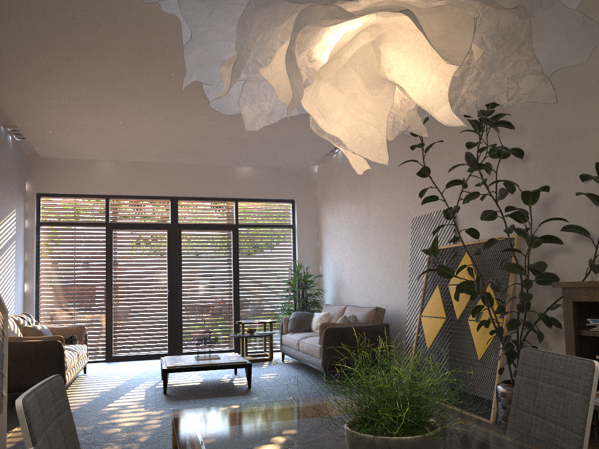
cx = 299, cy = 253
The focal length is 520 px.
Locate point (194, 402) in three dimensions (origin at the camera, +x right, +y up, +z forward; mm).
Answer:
(-1110, -1581, 5474)

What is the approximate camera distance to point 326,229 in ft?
31.5

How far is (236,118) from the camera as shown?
6801 millimetres

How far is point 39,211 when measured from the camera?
346 inches

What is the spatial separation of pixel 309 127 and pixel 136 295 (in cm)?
440

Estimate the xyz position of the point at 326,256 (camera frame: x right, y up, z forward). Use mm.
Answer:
(495, -74, 9635)

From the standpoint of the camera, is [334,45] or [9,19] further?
[9,19]

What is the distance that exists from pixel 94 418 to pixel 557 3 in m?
4.95

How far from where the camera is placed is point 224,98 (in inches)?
62.4

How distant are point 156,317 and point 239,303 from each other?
1503mm

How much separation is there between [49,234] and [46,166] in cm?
116

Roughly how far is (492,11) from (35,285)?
354 inches

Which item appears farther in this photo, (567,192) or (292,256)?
(292,256)

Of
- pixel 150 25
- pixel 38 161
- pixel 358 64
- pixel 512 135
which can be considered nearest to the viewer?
pixel 358 64

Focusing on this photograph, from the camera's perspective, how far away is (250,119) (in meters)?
1.55

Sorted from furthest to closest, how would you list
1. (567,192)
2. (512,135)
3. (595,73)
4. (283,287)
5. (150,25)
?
(283,287) > (512,135) > (150,25) > (567,192) > (595,73)

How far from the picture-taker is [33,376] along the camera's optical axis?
5.47 meters

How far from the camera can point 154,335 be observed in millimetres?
9227

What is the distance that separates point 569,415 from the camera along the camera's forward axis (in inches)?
65.5

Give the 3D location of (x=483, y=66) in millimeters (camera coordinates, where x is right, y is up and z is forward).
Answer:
(489, 494, 1375)

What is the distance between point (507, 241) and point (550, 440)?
3279 millimetres

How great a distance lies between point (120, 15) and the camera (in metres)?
4.21

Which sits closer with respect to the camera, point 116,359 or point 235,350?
point 116,359
